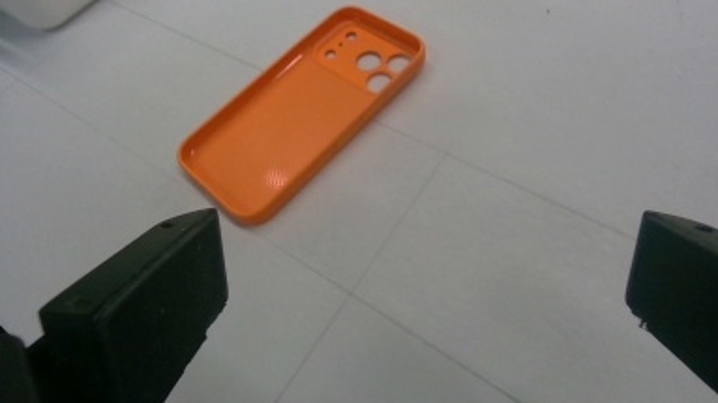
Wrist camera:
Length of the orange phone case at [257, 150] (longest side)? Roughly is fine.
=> around 16 centimetres
